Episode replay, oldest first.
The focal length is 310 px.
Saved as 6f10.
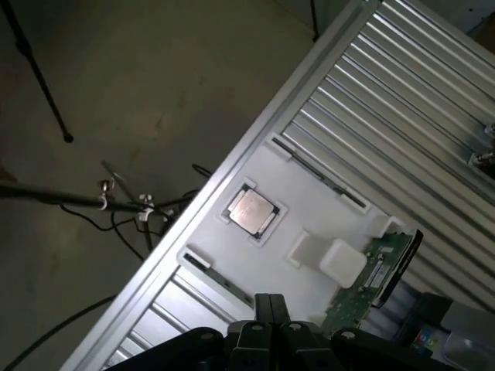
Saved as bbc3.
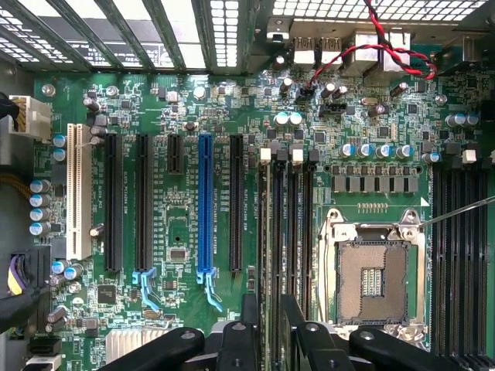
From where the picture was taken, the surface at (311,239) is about 211mm away.
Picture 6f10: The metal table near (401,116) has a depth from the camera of 401mm.
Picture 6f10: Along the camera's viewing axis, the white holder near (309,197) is 370mm out.
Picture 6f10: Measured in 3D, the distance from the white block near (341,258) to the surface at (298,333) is 128mm.
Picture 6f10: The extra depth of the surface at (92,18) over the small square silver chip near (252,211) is 956mm.
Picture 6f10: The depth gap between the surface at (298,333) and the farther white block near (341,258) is 117mm.
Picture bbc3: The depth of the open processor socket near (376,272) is 214mm.
